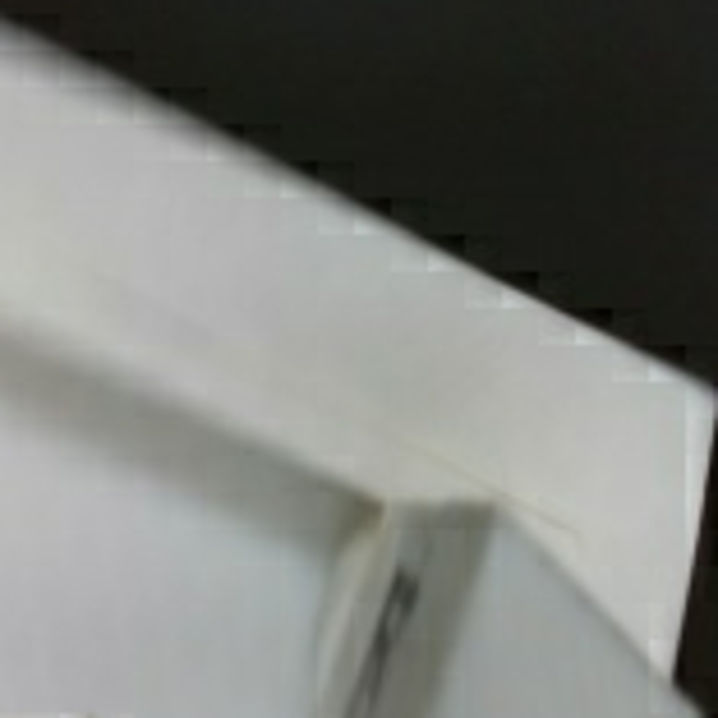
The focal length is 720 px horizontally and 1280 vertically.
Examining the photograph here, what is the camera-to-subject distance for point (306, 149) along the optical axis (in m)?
0.153

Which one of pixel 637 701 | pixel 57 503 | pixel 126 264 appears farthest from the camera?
pixel 57 503

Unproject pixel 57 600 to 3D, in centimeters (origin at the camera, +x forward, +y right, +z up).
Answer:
(15.2, -6.3, -2.9)

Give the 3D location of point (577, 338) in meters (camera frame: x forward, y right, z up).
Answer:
(0.130, 0.039, 0.002)

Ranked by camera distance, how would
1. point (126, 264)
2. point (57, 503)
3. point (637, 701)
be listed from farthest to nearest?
point (57, 503)
point (126, 264)
point (637, 701)

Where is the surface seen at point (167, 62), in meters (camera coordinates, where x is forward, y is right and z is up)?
(0.152, -0.039, 0.034)

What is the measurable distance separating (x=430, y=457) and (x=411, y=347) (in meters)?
0.012

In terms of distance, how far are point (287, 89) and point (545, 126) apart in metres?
0.054

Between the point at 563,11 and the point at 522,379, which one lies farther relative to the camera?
the point at 563,11

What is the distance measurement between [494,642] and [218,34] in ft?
0.361

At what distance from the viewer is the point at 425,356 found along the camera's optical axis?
129 millimetres

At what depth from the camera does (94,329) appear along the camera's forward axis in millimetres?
126

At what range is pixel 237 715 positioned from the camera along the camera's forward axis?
0.155 metres

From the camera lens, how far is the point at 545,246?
156 mm

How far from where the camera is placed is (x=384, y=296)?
0.128 m

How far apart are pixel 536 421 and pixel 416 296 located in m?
0.025

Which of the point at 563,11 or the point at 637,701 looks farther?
the point at 563,11

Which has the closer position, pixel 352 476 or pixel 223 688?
pixel 352 476

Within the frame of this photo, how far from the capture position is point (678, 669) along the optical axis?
16.0 cm

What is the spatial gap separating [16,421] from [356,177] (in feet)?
0.250

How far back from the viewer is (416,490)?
0.129 m

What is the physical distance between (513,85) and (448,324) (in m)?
0.042

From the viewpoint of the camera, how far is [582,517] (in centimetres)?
13.1
